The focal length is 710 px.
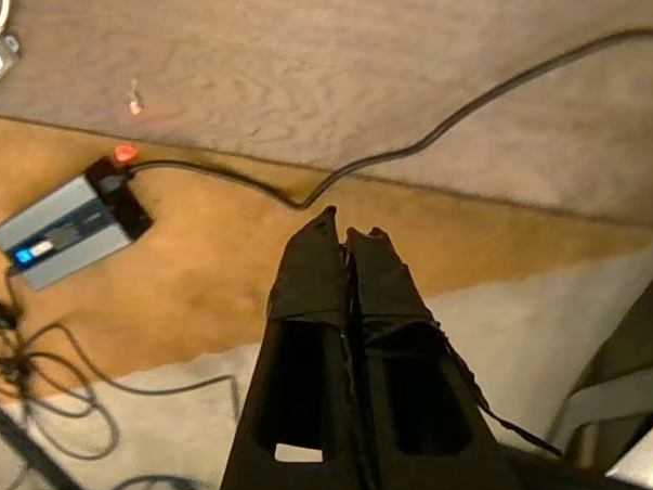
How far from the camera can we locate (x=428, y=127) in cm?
70.6

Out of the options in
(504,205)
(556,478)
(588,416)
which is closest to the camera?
(556,478)

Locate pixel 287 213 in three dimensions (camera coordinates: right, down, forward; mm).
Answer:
(-45, -36, 808)

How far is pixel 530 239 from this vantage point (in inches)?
28.47

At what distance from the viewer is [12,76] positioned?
33.81 inches

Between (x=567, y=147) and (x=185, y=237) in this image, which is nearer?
(x=567, y=147)

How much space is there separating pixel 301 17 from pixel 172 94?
0.183 m

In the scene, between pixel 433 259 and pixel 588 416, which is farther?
pixel 433 259

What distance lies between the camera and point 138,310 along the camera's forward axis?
0.975 metres

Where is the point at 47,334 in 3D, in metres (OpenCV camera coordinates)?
(-0.442, 0.142, 1.079)

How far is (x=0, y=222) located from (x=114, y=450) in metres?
0.437

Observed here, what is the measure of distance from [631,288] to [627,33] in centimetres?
24.5

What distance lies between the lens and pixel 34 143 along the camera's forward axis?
896mm

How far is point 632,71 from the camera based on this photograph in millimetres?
622

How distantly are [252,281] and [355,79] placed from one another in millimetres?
292

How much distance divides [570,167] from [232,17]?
0.362 m

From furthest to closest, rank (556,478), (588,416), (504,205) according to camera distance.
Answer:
(504,205) → (588,416) → (556,478)

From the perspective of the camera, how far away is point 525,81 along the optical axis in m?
0.656

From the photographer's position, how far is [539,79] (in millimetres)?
650

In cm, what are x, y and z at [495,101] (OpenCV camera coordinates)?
(15.6, -13.2, 67.2)

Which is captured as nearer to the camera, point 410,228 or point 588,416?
point 588,416

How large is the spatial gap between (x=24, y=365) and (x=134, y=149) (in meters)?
0.515

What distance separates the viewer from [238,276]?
0.881 m
